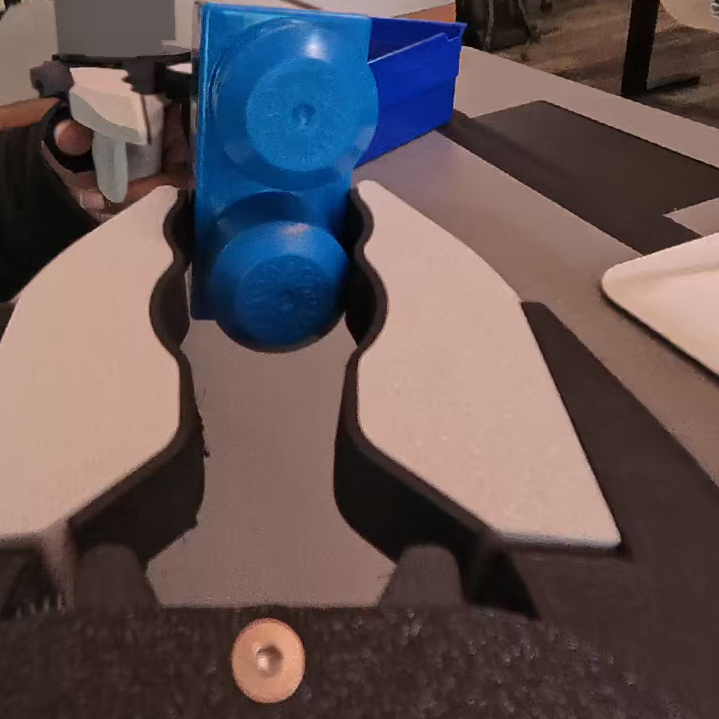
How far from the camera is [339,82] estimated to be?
3.57 inches

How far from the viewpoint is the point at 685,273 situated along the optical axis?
41.8 centimetres

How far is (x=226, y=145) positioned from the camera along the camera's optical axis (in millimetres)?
95

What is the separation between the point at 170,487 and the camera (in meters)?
0.074

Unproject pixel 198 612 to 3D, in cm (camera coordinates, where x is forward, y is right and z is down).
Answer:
(5.7, -1.5, 2.1)

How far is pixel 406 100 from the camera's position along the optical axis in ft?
1.898

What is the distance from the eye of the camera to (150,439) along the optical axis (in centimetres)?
7.3

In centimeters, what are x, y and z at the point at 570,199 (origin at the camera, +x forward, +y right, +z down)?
(50.5, 16.6, -13.5)

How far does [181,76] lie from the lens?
0.266 m

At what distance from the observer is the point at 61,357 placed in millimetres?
80

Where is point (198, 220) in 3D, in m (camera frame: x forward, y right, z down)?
(0.111, -0.031, -0.027)

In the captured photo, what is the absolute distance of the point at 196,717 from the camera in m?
0.052

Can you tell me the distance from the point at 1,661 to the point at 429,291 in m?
0.071
